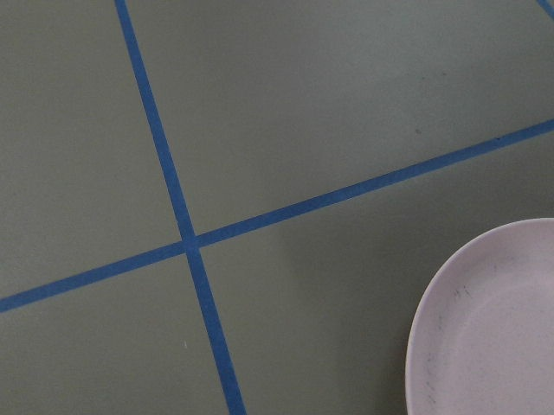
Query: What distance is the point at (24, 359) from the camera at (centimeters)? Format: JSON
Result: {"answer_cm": 25.1}
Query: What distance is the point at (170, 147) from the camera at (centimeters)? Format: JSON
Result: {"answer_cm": 31.2}
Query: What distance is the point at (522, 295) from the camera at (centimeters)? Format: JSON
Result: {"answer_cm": 26.8}
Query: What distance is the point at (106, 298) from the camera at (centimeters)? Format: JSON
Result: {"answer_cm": 26.6}
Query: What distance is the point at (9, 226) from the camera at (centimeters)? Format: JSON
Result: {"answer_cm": 28.5}
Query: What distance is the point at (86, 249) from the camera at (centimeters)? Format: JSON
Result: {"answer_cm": 27.9}
